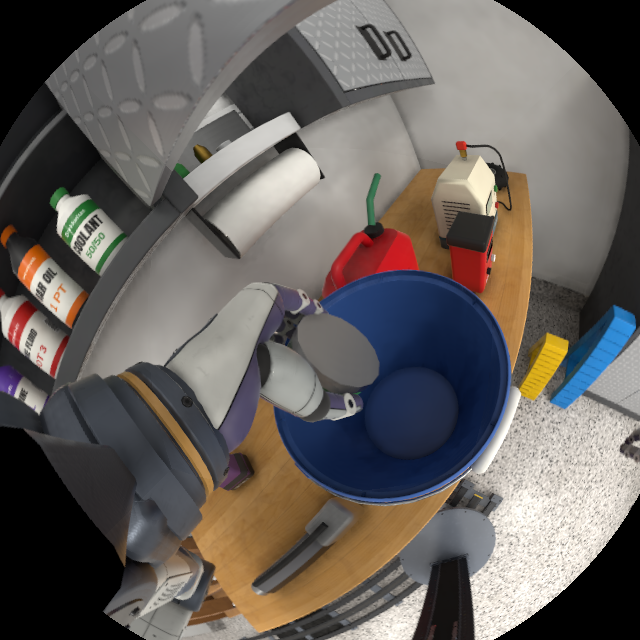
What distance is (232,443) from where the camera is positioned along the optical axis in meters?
0.07

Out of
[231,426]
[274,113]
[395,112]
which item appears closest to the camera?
[231,426]

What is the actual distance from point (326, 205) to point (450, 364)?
2.024 feet

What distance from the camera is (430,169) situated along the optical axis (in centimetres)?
92.4

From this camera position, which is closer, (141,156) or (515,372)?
(141,156)

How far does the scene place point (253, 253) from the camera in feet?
1.87

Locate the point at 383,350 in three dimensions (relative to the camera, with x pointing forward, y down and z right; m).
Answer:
(0.415, 0.060, 0.124)

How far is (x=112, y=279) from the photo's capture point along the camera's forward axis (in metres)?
0.16

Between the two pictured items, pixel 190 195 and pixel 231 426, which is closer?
pixel 231 426

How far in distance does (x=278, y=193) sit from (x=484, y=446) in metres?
0.50

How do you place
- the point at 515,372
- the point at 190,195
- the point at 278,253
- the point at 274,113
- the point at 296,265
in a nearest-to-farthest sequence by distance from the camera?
the point at 190,195, the point at 274,113, the point at 278,253, the point at 296,265, the point at 515,372

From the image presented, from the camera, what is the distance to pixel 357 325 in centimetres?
36.2

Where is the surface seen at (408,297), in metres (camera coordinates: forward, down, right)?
(0.305, -0.033, 0.130)

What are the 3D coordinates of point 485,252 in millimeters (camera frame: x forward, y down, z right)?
(353, -141, 347)

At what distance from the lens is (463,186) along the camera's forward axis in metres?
0.38

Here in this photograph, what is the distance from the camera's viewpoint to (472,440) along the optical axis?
15.7 centimetres

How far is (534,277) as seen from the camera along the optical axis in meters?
0.97

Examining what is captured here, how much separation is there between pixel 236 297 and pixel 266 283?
0.091 feet

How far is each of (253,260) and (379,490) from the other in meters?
0.58

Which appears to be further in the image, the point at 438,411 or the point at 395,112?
the point at 395,112

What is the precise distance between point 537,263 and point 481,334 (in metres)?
1.45

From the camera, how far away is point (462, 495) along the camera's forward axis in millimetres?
716

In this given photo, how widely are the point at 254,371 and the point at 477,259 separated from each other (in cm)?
49.0
